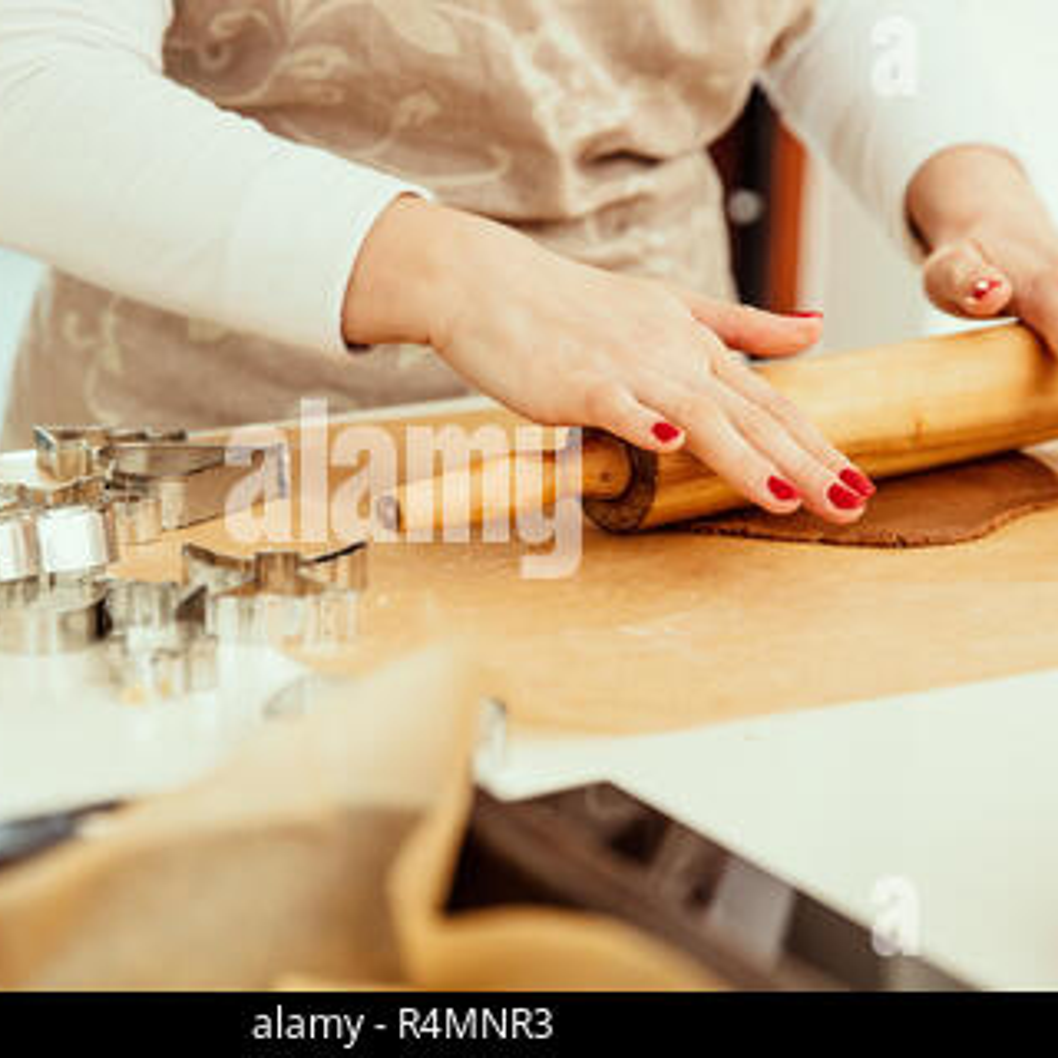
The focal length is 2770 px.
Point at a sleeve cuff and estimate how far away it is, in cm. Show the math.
Pixel: (305, 246)
Endpoints: (266, 335), (342, 160)
Apparent size = sqrt((342 - 266)**2 + (335 - 160)**2) = 191 px
True size ~ 7.8 cm
Depth = focal length * true size / apparent size = 2770 * 7.8 / 191 = 113.1 cm
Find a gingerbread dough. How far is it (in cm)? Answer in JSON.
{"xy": [917, 507], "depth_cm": 119.9}
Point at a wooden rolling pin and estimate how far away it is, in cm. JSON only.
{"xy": [828, 391], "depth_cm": 118.5}
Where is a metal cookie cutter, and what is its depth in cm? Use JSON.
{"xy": [21, 543], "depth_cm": 105.1}
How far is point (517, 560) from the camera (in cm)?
112.7
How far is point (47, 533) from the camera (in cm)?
105.9
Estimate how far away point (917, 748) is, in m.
0.943
